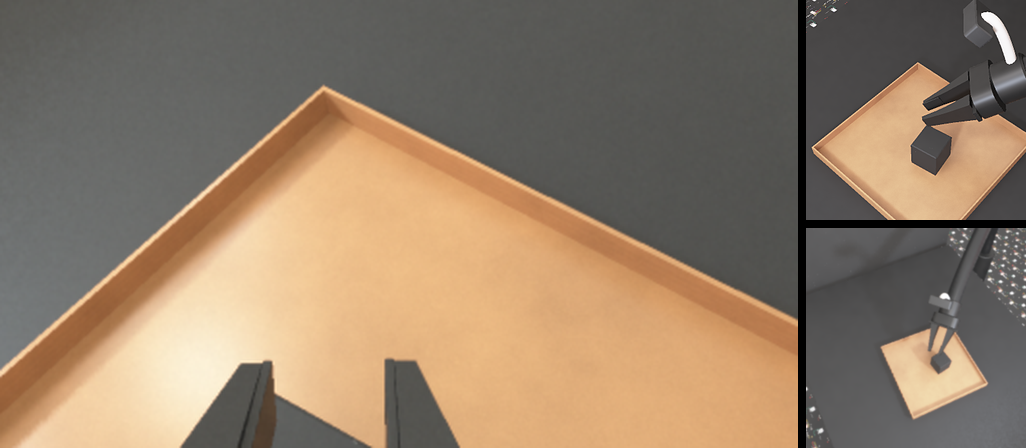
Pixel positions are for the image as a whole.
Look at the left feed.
In the gripper's forward direction, the gap from the tips to the tray measures 8.1 centimeters.
Taken left-right from the claw, the tray is located 6.9 centimeters right.
